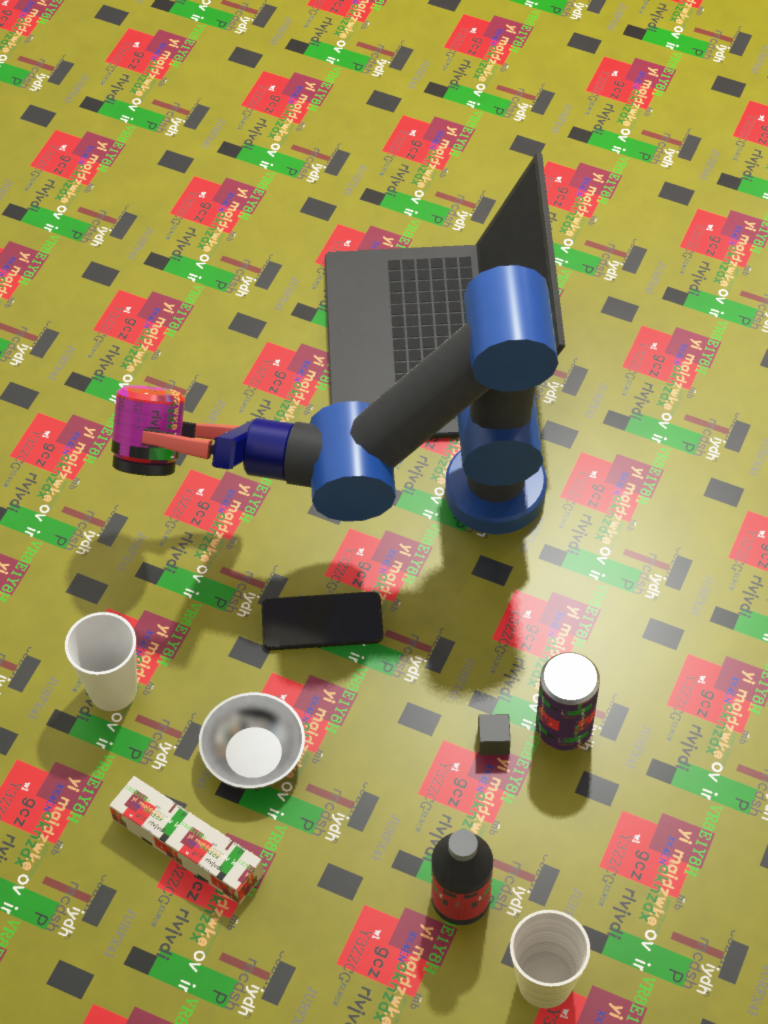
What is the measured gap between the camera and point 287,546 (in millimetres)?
2497

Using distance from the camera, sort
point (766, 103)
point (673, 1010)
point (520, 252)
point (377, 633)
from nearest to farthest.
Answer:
point (673, 1010)
point (377, 633)
point (520, 252)
point (766, 103)

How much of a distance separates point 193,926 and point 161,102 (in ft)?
4.07

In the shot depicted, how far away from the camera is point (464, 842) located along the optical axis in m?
2.12

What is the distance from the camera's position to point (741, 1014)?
2170 millimetres

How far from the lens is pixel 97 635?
7.701 ft

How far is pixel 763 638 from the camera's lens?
2.42 meters

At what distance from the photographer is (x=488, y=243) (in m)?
2.69

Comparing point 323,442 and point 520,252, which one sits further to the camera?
point 520,252

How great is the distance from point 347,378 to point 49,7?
82.7 cm

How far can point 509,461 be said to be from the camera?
2.38m

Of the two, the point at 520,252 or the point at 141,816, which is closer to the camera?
the point at 141,816

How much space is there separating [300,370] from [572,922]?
2.811 feet

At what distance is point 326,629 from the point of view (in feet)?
7.95

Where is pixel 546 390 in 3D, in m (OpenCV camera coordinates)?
(0.209, -0.156, 2.619)

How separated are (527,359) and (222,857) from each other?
63.8 centimetres

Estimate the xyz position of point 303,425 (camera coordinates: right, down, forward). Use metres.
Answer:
(-0.092, -0.099, 2.333)
